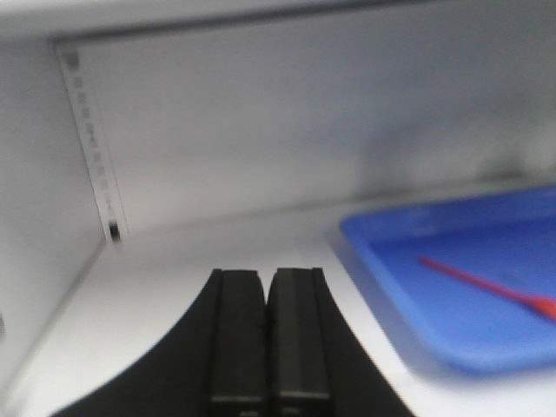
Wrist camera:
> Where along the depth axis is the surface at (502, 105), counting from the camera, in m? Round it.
0.62 metres, roughly.
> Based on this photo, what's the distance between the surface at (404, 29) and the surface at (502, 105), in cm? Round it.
Straight line: 19 centimetres.
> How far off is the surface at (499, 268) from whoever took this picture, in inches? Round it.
Maybe 16 inches.
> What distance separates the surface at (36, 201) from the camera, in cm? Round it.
Maybe 41 centimetres.
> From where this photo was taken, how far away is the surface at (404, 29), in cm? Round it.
Estimated at 58 centimetres.
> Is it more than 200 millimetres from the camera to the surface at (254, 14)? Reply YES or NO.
YES.
